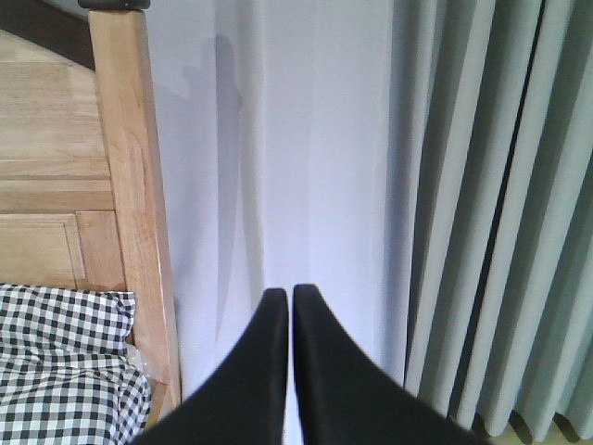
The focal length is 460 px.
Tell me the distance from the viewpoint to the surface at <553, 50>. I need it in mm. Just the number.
814
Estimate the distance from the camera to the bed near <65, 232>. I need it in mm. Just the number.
737
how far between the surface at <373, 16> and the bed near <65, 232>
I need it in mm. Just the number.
600
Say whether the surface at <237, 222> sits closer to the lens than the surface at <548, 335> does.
yes
